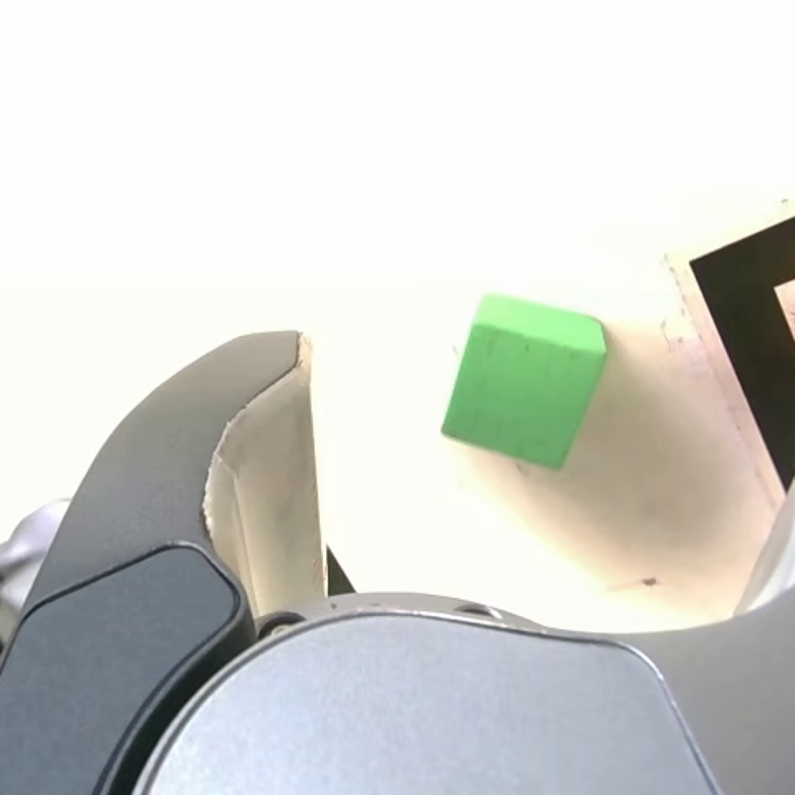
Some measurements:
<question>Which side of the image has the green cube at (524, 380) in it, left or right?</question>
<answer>Right.</answer>
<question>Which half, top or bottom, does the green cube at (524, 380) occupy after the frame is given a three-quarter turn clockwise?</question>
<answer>Top.</answer>
